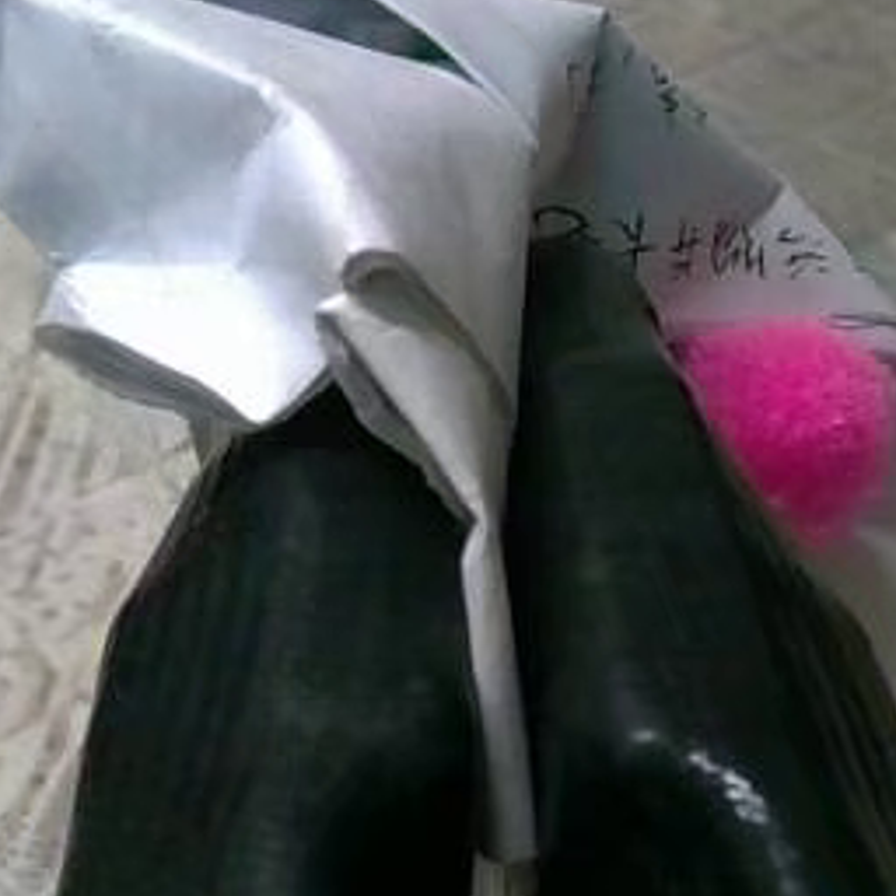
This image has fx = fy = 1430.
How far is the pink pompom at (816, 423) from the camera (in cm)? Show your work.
Real size ≈ 1.5 cm
Opposite edges: (745, 324), (870, 497)
Size in pixels = √((870 - 745)² + (497 - 324)²) = 213 px
Distance = focal length · real size / size in pixels = 1430 · 1.5 / 213 = 10.1 cm
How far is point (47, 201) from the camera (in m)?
0.085
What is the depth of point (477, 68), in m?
0.087
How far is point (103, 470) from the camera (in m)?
0.622
